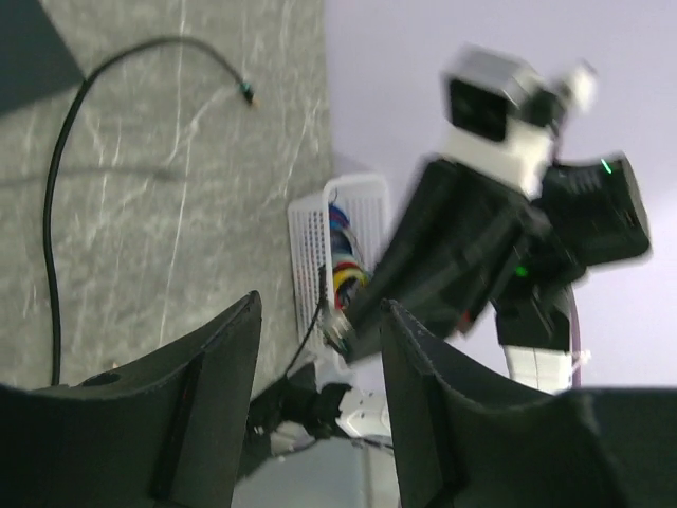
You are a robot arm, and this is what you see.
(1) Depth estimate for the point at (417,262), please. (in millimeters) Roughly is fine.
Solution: 227mm
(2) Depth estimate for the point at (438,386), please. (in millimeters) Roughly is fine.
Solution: 74mm
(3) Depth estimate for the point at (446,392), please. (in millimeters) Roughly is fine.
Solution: 69mm
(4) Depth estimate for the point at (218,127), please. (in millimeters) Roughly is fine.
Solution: 592mm
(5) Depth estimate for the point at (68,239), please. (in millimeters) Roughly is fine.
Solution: 419mm
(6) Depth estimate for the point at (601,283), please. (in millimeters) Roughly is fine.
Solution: 740mm
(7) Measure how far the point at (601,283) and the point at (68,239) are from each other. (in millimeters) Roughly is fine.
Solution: 820mm
